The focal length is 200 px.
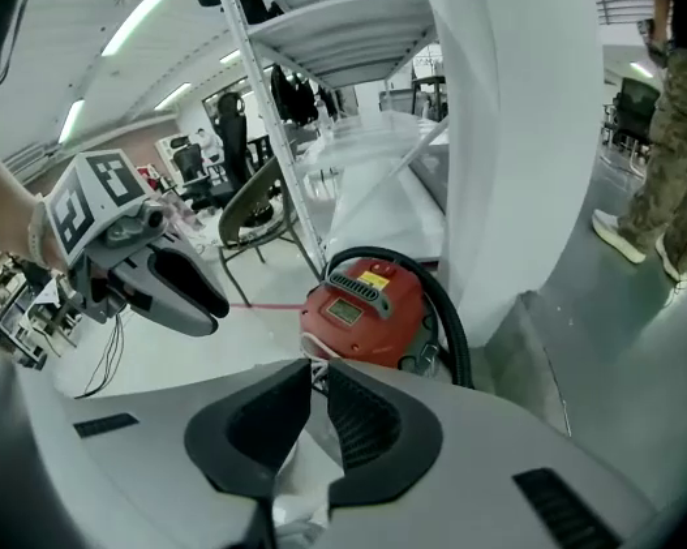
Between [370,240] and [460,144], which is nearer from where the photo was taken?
[460,144]

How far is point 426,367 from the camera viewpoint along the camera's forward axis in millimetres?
341

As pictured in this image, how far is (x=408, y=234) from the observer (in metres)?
0.88

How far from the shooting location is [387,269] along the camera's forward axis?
422 mm

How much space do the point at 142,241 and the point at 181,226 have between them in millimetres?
1237

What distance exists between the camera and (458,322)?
0.38 m

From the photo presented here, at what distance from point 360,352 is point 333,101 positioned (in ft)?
6.99

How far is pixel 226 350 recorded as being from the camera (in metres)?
0.85

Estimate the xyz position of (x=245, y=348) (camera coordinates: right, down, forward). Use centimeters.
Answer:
(-45.3, 35.9, 84.5)

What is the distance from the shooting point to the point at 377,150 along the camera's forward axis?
20.58 inches

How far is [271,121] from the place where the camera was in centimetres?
41.8

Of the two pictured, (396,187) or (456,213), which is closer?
(456,213)

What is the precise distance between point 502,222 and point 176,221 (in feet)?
4.87

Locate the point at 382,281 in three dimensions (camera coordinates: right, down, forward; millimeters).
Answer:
(81, 14, 409)

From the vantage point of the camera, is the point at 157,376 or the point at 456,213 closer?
the point at 456,213

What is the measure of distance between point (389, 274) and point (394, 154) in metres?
0.36

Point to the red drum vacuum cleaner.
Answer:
[372, 304]

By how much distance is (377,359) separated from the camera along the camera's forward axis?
316mm
